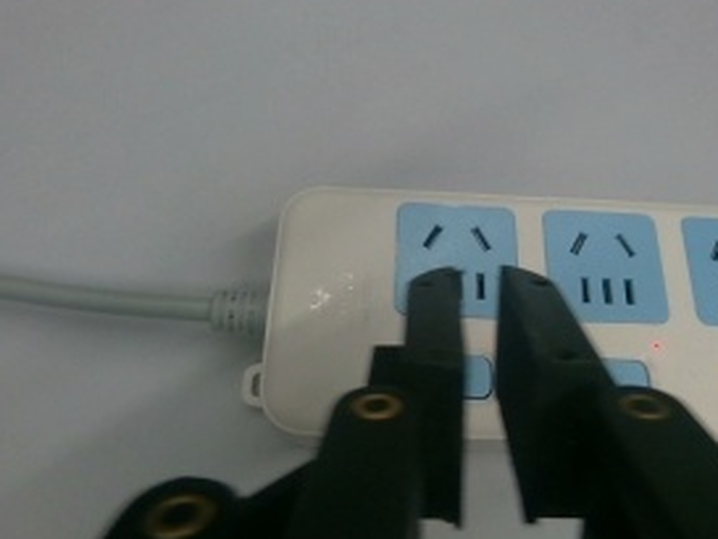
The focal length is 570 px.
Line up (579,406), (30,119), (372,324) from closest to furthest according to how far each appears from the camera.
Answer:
(579,406) → (372,324) → (30,119)

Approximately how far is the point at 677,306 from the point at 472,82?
0.387 ft

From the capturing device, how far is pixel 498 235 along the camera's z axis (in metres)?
0.160

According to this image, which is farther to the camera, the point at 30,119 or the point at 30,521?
the point at 30,119

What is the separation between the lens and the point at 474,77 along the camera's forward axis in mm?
221

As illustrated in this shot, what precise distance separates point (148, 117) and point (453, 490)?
18.8 centimetres

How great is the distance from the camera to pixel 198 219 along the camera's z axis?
202 mm

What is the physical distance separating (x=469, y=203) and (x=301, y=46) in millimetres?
109

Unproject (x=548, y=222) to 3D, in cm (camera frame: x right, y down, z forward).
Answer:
(5.5, -1.4, 16.1)

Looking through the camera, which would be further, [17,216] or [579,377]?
[17,216]

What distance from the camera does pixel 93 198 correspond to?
0.206m

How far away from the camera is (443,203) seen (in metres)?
0.165

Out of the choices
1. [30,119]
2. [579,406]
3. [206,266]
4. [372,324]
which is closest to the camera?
[579,406]

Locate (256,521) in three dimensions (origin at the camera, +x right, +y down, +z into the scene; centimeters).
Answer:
(-1.1, 2.8, 6.3)

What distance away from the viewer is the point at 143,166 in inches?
8.28

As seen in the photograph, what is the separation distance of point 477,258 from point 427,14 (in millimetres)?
128

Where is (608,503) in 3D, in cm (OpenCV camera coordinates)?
(2.9, 2.8, 6.4)

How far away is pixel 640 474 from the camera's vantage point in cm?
5.7

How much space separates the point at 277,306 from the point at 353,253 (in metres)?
0.025

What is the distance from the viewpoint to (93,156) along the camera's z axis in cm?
21.3

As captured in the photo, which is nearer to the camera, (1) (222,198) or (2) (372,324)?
(2) (372,324)

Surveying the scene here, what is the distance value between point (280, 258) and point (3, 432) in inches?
3.80

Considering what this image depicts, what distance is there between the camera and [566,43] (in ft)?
0.746
